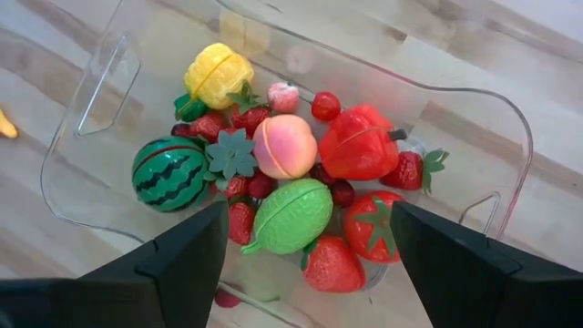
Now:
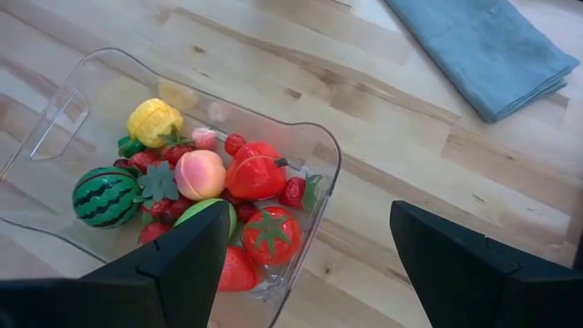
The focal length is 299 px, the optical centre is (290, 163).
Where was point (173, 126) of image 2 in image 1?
[245, 81]
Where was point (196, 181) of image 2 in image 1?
[284, 158]
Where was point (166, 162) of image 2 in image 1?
[242, 131]
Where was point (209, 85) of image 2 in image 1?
[281, 22]
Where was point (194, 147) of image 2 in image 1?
[271, 109]
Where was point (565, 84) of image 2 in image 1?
out of view
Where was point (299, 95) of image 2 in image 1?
[403, 36]
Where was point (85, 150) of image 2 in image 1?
[132, 110]
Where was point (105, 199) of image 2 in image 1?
[174, 183]
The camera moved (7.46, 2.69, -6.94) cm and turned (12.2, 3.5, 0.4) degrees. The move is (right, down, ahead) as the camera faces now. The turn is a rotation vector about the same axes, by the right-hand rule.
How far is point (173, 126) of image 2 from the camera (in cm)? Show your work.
Same point in image 1: (245, 81)
Lens distortion: small
Corrected for the turn = (245, 81) rotated by (-12.2, -3.5, -0.4) degrees = (228, 146)
Shift in x = 228 - 173 = 55 px
Pixels from centre = 228 - 290 = -62 px
Depth = (focal length * move right - pixels from centre * move ahead) / shift = (299 * 7.46 - (-62) * (-6.94)) / 55 = (2230.54 - 430.28) / 55 = 1800.26 / 55 = 32.7 cm
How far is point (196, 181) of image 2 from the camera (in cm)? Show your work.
Same point in image 1: (284, 158)
Lens distortion: small
Corrected for the turn = (284, 158) rotated by (-12.2, -3.5, -0.4) degrees = (266, 223)
Shift in x = 266 - 196 = 70 px
Pixels from centre = 266 - 290 = -24 px
Depth = (focal length * move right - pixels from centre * move ahead) / shift = (299 * 7.46 - (-24) * (-6.94)) / 70 = (2230.54 - 166.56) / 70 = 2063.98 / 70 = 29.5 cm
